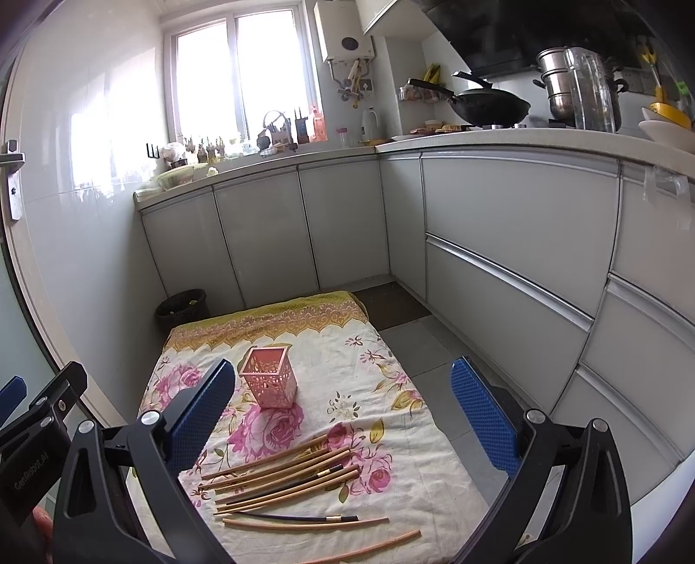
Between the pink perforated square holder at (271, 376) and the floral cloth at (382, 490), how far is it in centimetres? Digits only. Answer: 26.4
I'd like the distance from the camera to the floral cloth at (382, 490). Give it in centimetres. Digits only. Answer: 30.2
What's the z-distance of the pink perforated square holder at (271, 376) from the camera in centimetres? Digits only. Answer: 43.6
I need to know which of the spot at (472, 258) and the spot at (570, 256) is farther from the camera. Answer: spot at (472, 258)
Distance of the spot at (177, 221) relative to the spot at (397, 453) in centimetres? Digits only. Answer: 126.7
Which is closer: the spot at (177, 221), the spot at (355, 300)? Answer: spot at (355, 300)
